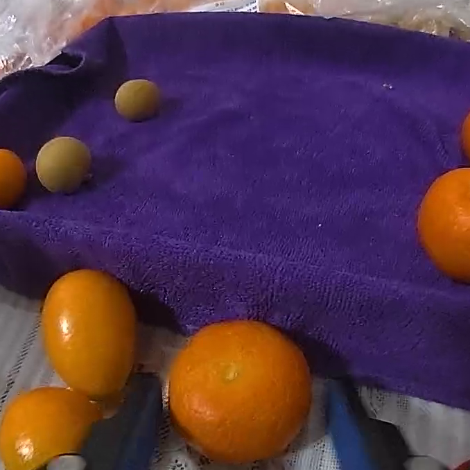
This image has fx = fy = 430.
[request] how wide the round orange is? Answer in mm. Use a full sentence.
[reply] The physical width of the round orange comes out to 39 mm.
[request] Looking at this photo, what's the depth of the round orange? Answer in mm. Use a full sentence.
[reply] The distance from the camera to the round orange is 102 mm.
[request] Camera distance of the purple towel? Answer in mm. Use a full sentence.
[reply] From the lens, the purple towel is about 190 mm away.
